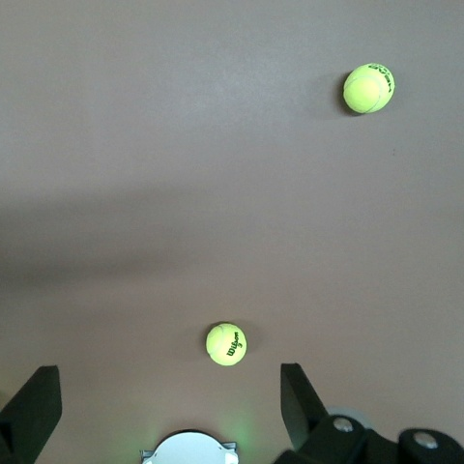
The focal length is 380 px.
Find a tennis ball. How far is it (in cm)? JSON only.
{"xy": [226, 344], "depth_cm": 61.7}
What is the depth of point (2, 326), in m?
0.646
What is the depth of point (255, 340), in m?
0.666
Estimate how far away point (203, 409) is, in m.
0.701
